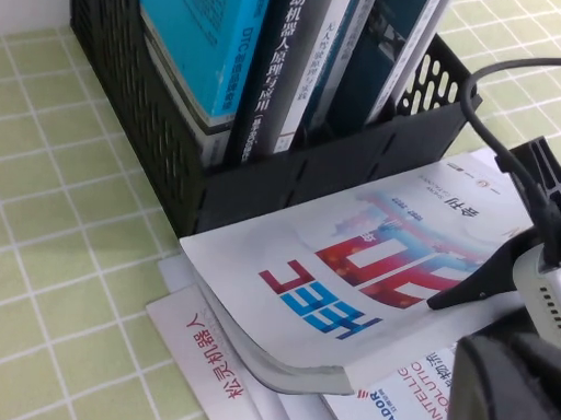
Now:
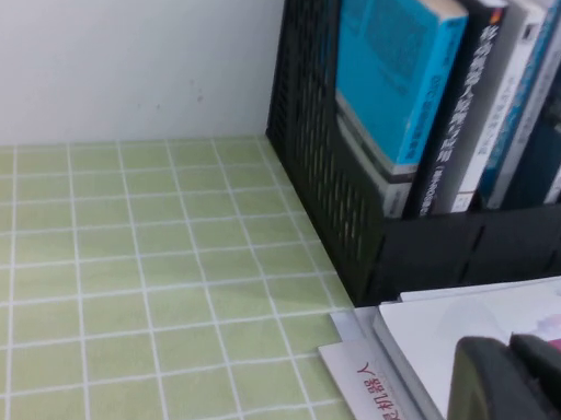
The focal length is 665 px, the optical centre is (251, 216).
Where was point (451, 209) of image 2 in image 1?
[274, 150]
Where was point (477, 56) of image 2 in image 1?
[292, 7]
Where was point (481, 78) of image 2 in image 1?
[297, 27]
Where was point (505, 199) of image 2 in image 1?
[330, 111]
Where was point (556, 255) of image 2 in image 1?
[379, 168]
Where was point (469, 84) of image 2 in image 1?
[284, 36]
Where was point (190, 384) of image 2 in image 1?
[7, 375]
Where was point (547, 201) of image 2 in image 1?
[368, 121]
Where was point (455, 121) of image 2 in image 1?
[272, 73]
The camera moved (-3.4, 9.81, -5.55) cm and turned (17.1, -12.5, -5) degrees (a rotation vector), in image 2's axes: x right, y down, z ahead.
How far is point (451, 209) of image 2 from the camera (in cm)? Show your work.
Match in image 1: (274, 150)
Lens distortion: small
Corrected for the turn = (274, 150) rotated by (-17.1, 12.5, 5) degrees = (422, 361)
Disparity in y = 361 − 209 = 152 px
Pixels from centre = 361 − 216 = 145 px
Depth = (focal length × move down − pixels from centre × move ahead) / disparity = (665 × 9.81 − 145 × (-5.55)) / 152 = (6523.65 − (-804.75)) / 152 = 7328.4 / 152 = 48.2 cm
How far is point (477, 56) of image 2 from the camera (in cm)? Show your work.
Match in image 1: (292, 7)
Lens distortion: small
Corrected for the turn = (292, 7) rotated by (-17.1, 12.5, 5) degrees = (447, 219)
Disparity in y = 219 − 56 = 163 px
Pixels from centre = 219 − 216 = 3 px
Depth = (focal length × move down − pixels from centre × move ahead) / disparity = (665 × 9.81 − 3 × (-5.55)) / 163 = (6523.65 − (-16.65)) / 163 = 6540.3 / 163 = 40.1 cm
